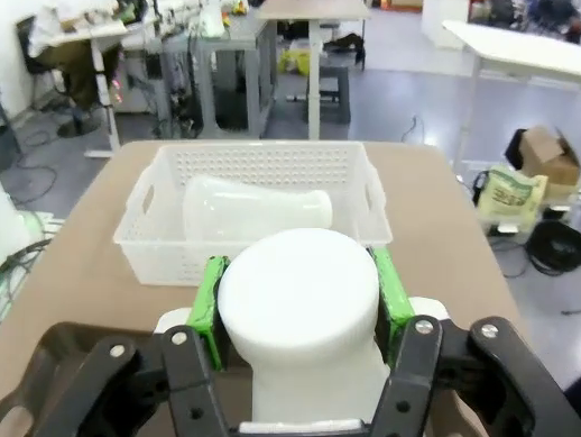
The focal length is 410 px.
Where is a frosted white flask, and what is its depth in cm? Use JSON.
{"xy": [300, 291], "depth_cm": 12.4}
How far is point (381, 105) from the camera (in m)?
3.225
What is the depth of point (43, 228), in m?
0.724
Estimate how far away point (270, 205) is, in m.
0.459
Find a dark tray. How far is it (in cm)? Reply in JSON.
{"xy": [65, 345], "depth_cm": 34.4}
